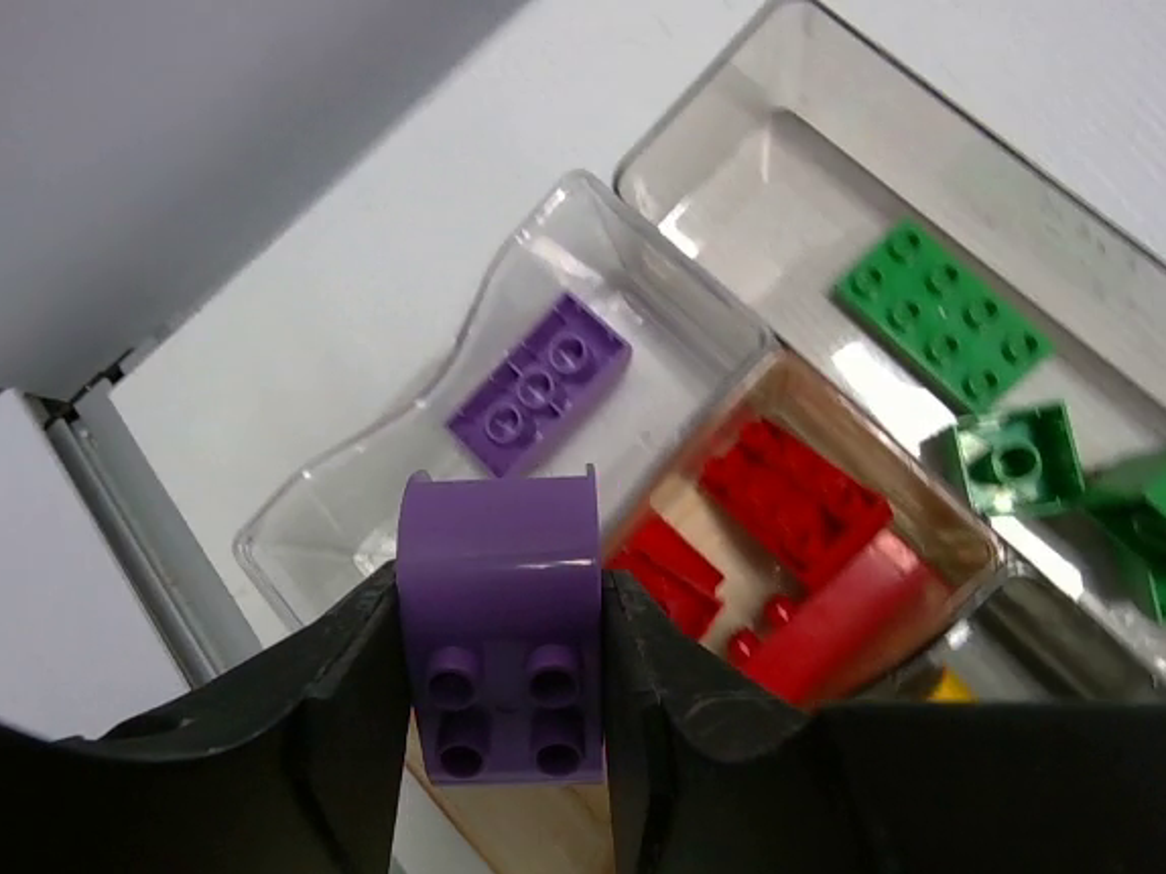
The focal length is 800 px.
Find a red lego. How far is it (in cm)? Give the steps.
Position in the image: (793, 503)
Edge pixels: (754, 538), (827, 462)
Size in pixels = sqrt((827 - 754)^2 + (538 - 462)^2) = 105 px
Real size ≈ 3.1 cm
Depth = focal length * real size / size in pixels = 800 * 3.1 / 105 = 23.6 cm
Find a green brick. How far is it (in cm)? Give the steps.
Position in the image: (955, 334)
Edge pixels: (869, 254), (1012, 383)
Size in pixels = sqrt((1012 - 869)^2 + (383 - 254)^2) = 193 px
Real size ≈ 6.1 cm
Depth = focal length * real size / size in pixels = 800 * 6.1 / 193 = 25.3 cm
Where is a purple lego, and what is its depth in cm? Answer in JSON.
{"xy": [500, 564], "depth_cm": 12.1}
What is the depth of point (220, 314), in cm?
33.3
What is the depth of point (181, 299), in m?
0.367
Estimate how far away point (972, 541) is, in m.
0.207
